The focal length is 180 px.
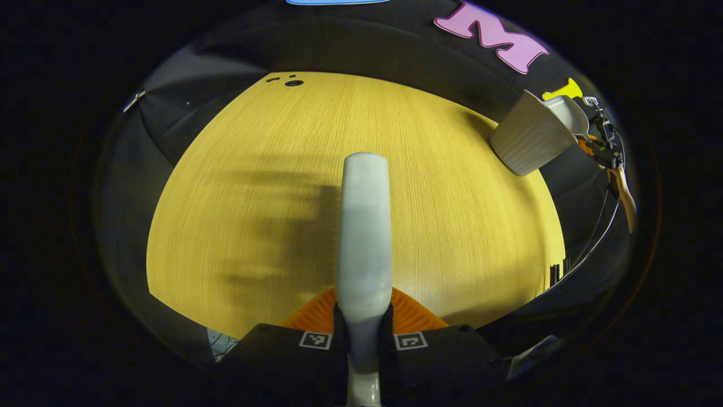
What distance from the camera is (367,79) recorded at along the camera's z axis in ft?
1.315

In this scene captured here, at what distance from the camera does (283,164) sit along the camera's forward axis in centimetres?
23.3

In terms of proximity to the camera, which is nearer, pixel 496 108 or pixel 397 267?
pixel 397 267

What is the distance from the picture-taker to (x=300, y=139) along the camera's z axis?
0.843ft

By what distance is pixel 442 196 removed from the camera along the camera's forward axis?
0.863ft

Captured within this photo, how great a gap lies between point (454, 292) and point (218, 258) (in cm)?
31.5

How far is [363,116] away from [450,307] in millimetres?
393

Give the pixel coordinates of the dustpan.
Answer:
(567, 110)

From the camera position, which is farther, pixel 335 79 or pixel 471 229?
pixel 335 79

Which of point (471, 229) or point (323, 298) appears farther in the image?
point (471, 229)

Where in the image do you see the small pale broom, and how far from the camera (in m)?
[364,226], 0.114 m

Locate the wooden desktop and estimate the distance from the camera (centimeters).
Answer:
[254, 198], 20.6 centimeters

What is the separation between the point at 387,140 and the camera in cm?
29.1

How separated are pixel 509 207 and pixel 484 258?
0.163 m

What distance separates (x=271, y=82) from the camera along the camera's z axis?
13.07 inches

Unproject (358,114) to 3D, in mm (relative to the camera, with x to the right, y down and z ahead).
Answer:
(-4, -204, 311)

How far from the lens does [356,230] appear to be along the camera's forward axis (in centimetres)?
11.4

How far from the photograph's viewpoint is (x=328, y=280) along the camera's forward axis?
0.601 ft

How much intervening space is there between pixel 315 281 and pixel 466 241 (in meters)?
0.223

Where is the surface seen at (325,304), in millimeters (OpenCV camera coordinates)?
(-24, 73, 101)

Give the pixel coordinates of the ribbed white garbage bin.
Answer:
(528,138)
